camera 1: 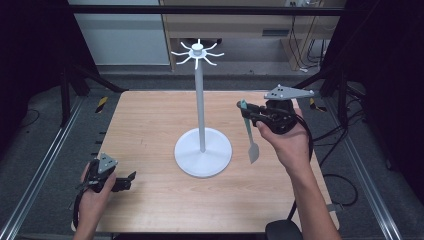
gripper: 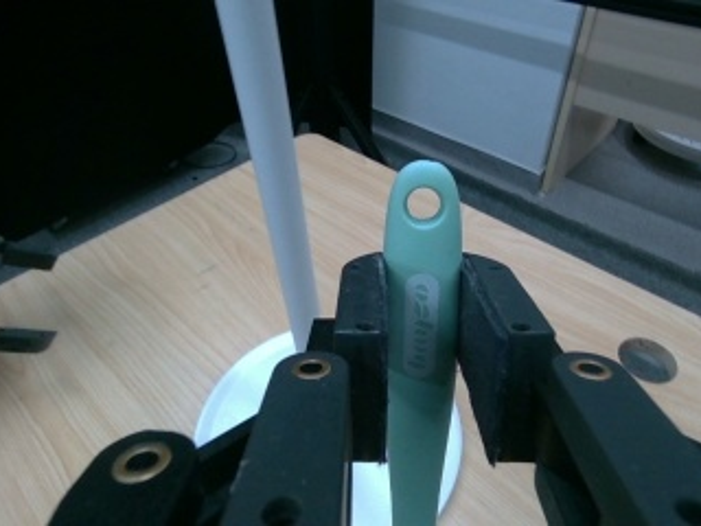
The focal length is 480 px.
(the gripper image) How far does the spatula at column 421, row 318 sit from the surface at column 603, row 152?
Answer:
approx. 193.1 centimeters
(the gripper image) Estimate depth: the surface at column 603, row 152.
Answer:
approx. 173.5 centimeters
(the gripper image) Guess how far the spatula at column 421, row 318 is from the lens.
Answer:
approx. 10.4 centimeters
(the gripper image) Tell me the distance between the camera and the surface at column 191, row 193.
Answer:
approx. 64.2 centimeters
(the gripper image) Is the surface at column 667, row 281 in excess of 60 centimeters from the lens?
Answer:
yes
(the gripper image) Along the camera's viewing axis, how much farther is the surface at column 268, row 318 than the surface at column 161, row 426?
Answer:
approx. 7.6 centimeters
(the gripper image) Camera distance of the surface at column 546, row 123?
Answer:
approx. 142.1 centimeters
